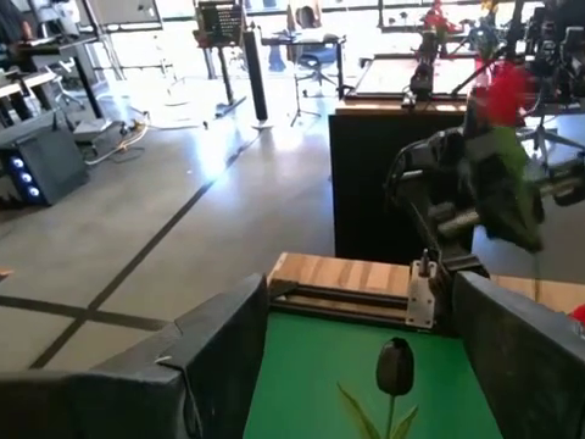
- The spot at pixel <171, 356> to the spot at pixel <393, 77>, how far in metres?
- around 2.36 meters
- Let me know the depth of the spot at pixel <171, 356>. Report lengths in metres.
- around 0.06 meters
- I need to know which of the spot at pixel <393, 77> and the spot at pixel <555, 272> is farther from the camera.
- the spot at pixel <393, 77>
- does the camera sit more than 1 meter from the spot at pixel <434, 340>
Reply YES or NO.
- NO
